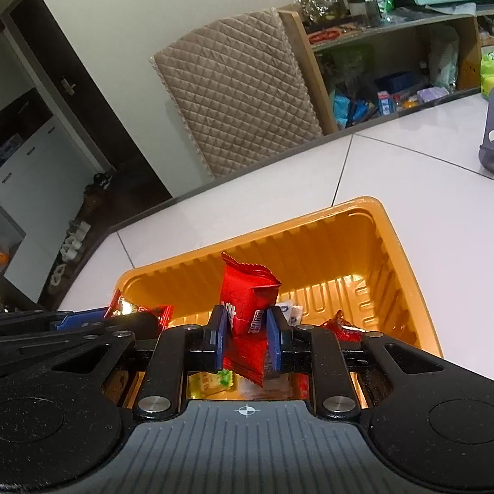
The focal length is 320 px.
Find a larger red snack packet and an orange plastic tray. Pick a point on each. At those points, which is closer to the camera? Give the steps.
Larger red snack packet: pixel (244, 302), depth ≈ 14.2 cm
Orange plastic tray: pixel (403, 266), depth ≈ 19.9 cm
Comparison: 14.2 < 19.9
Closer to the camera: larger red snack packet
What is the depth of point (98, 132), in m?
2.76
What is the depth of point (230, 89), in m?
0.94
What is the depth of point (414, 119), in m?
0.42
